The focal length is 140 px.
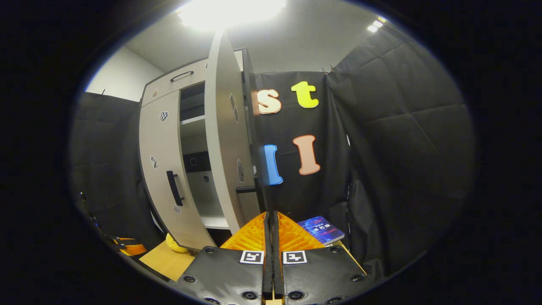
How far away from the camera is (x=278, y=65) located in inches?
37.81

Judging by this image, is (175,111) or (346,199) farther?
(346,199)

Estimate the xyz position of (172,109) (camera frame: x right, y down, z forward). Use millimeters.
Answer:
(-370, -192, 374)

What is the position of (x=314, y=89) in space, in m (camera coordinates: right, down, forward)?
(0.351, -0.619, 0.952)

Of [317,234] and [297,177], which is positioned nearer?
[317,234]

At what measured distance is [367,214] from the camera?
681 mm

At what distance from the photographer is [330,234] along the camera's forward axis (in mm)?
524

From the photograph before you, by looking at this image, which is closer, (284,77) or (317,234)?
(317,234)

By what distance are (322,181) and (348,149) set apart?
340mm

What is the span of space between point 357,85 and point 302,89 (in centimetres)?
45.7

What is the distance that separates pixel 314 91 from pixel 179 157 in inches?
41.56

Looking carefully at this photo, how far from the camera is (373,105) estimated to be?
0.533 m

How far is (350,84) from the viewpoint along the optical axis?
2.206ft

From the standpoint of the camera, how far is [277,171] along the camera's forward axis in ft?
2.922

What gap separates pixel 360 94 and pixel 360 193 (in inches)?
29.31

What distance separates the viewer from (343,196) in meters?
0.886

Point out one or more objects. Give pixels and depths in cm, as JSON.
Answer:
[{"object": "book", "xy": [322, 229], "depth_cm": 58.5}]

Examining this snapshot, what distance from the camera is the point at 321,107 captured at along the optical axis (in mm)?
951
